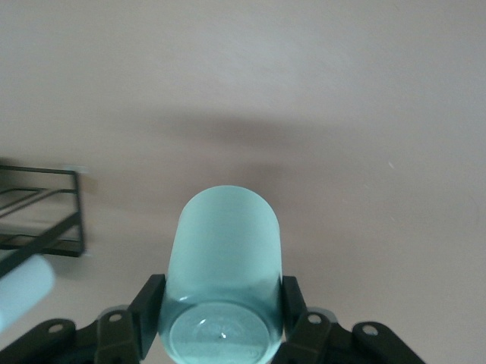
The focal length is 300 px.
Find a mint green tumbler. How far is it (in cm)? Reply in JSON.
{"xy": [220, 318], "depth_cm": 12.2}
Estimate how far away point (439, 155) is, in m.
0.387
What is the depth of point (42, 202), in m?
0.419
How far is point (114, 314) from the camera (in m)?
0.114
